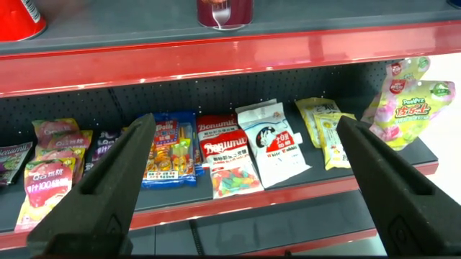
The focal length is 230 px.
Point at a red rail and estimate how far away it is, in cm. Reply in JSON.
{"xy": [216, 61], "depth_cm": 25.7}
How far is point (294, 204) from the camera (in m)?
0.948
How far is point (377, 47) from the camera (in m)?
0.277
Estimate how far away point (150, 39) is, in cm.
24.2
